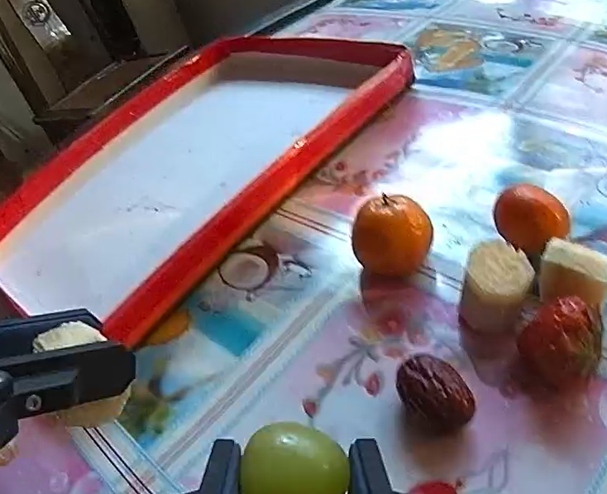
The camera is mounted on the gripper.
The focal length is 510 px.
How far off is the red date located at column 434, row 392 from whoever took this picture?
6.1 in.
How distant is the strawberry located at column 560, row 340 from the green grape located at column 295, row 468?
3.8 in.
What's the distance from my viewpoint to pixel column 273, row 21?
21.1 in.
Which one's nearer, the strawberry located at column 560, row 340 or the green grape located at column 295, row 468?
The green grape.
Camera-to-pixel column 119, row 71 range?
61.5 in.
